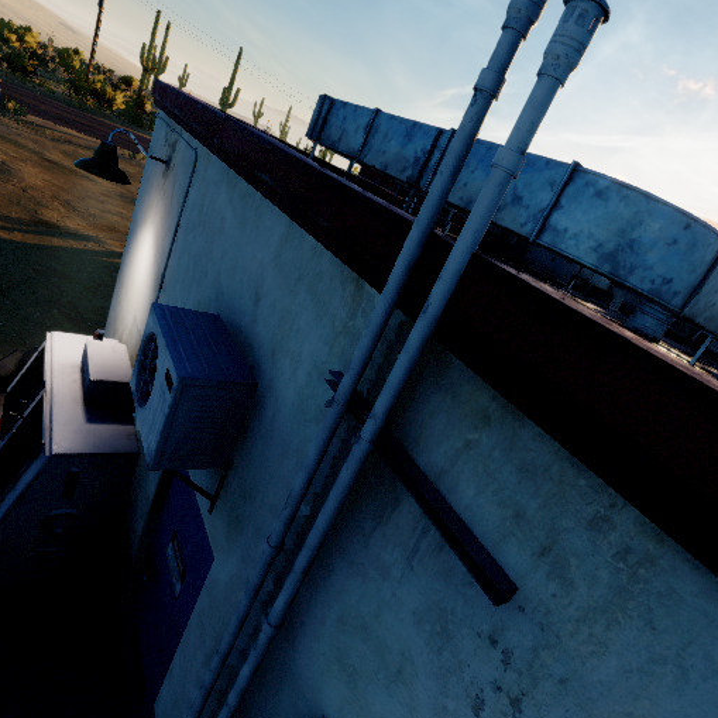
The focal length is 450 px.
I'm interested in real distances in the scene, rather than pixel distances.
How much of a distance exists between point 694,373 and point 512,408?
41cm

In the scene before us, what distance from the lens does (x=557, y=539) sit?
1.01 m

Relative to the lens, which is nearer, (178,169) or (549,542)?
(549,542)

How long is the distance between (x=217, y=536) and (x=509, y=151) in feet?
7.78

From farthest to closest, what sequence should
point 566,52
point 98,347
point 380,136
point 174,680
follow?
point 98,347
point 380,136
point 174,680
point 566,52

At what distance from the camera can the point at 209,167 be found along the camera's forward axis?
3.54 meters

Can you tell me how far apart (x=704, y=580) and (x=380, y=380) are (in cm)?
104

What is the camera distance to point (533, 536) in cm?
106

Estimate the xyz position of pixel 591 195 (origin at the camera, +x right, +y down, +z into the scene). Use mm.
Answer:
(1124, -785, 2102)

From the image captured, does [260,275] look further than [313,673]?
Yes

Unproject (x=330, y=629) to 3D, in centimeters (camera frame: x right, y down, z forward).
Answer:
(-10, 99, 164)

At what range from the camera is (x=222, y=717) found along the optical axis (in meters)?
1.95

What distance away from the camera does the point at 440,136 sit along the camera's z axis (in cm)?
299

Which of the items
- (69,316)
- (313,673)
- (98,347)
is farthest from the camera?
(69,316)

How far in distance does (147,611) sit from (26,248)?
33.0ft

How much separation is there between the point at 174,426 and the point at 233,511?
0.58m

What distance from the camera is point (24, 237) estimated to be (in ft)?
36.7

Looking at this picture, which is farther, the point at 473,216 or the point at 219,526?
the point at 219,526

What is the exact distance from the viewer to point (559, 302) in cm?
99

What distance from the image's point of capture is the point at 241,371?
7.61ft

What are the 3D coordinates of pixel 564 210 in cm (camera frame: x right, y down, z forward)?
(103, -74, 219)

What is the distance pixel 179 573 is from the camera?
10.3 ft

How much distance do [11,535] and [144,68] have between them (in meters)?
70.0
